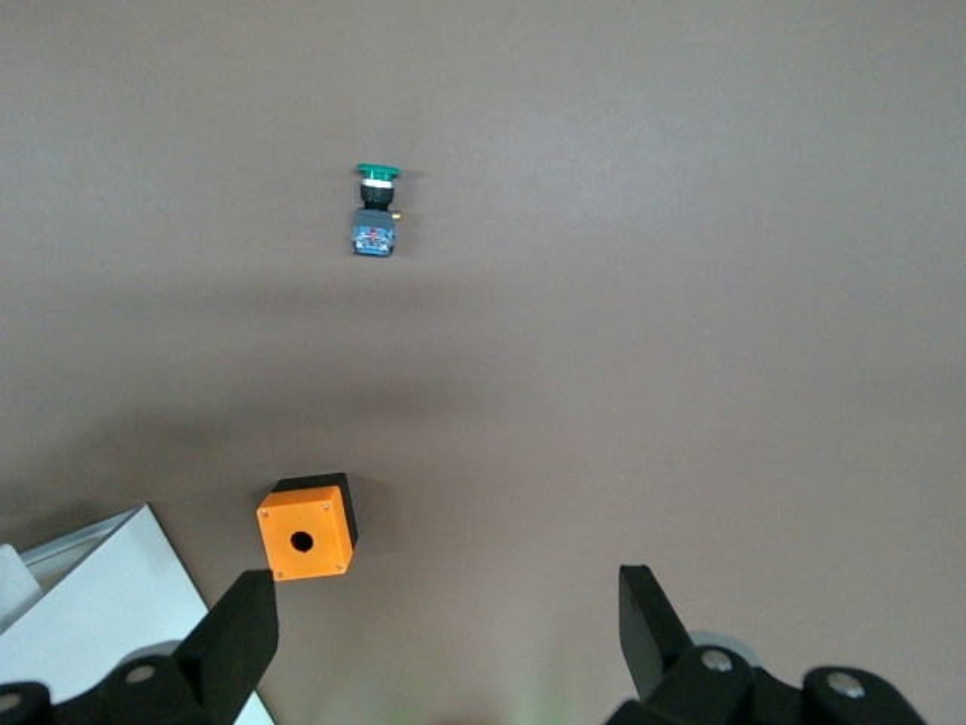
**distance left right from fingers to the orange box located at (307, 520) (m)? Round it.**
left: 0.15 meters

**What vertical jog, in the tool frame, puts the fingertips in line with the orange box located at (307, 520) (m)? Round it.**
down: 0.13 meters

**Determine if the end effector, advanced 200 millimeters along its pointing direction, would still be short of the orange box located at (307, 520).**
yes

